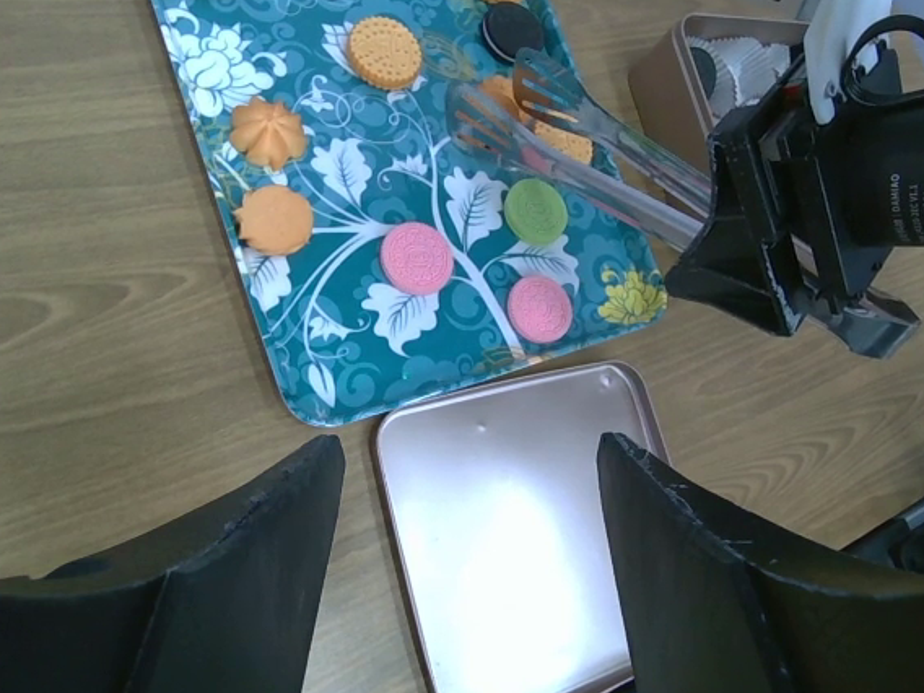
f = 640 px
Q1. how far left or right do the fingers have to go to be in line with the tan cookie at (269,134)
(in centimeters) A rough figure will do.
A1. 11 centimeters left

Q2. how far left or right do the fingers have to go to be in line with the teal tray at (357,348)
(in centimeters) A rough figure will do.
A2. 6 centimeters left

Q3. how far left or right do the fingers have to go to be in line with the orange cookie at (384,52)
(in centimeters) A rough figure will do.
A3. 5 centimeters left

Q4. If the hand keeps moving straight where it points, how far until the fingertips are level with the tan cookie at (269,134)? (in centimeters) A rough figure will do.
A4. Around 25 centimeters

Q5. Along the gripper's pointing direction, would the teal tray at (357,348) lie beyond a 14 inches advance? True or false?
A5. False

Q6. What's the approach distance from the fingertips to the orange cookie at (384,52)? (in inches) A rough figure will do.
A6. Around 13 inches

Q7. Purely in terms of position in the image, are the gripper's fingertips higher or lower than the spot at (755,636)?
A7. Higher

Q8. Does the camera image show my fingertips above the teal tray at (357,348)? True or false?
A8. False

